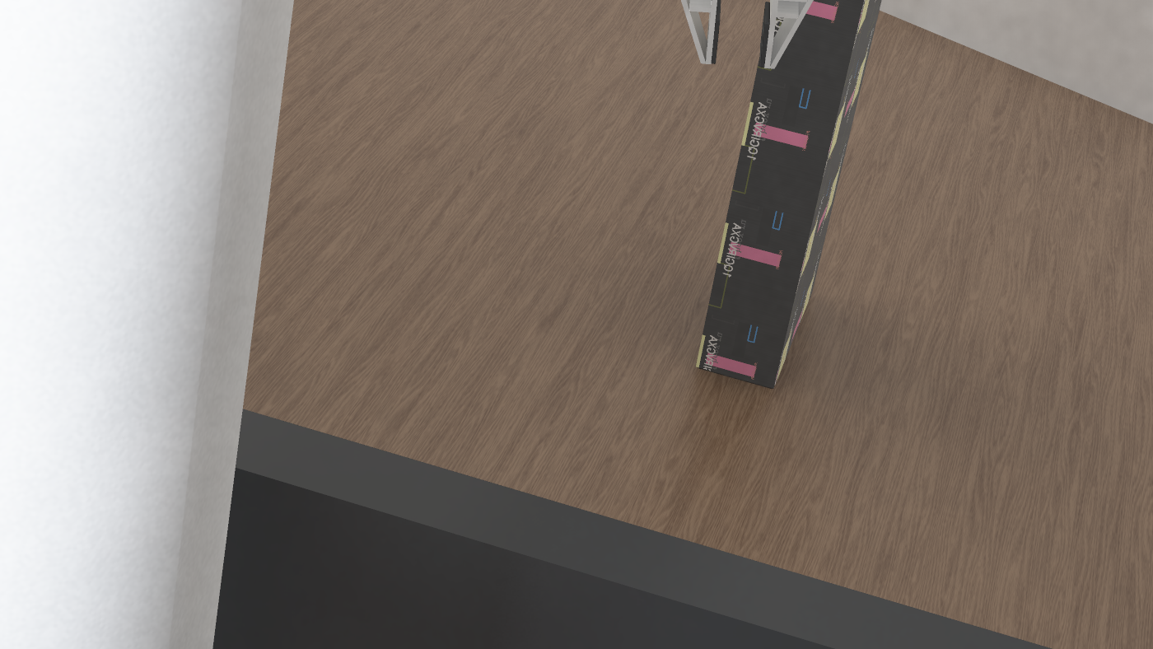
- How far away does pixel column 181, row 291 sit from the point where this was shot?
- 0.22 metres
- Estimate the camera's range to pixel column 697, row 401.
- 2.35 metres
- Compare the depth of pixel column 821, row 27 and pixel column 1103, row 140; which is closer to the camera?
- pixel column 821, row 27
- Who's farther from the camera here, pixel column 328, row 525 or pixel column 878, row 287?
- pixel column 878, row 287
